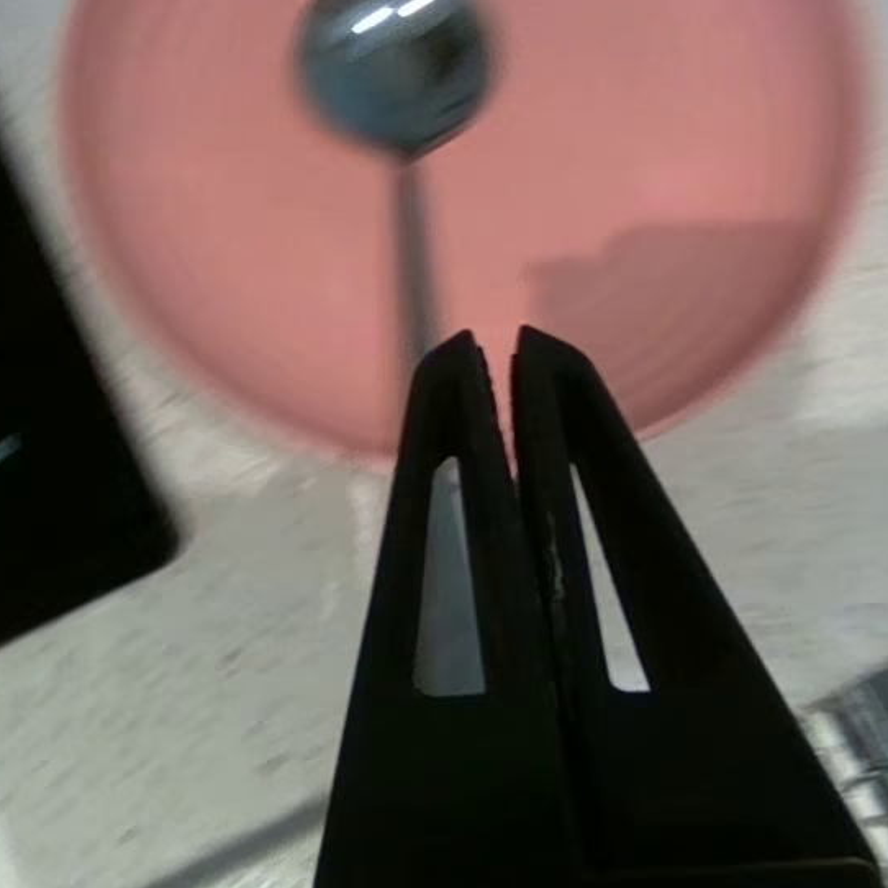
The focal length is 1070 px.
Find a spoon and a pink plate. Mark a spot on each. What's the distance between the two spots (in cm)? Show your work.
Spoon: pixel (392, 31), depth ~ 28.4 cm
Pink plate: pixel (639, 190), depth ~ 27.5 cm
Difference in the image plane ~ 7.8 cm
Depth difference = 28.4 - 27.5 = 0.9 cm
Distance = sqrt(difference in the image plane**2 + depth difference**2) = sqrt(7.8**2 + 0.9**2) = 7.9 cm
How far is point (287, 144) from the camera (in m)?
0.28
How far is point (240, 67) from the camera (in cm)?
28.4
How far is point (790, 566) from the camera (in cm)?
25.7
